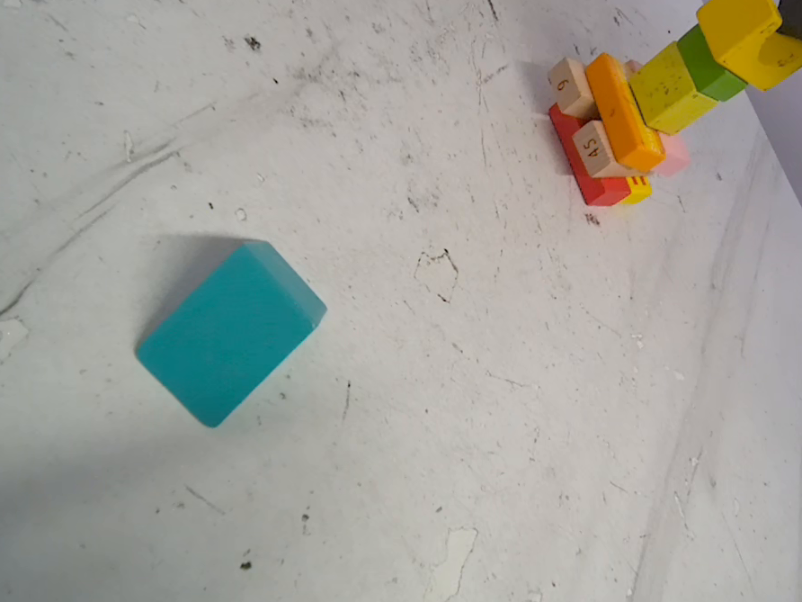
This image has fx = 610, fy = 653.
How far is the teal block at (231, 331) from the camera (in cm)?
15.8
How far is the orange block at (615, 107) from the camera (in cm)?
31.7
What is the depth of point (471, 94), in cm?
31.5
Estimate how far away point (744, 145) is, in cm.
58.0
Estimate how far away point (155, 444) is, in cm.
16.2
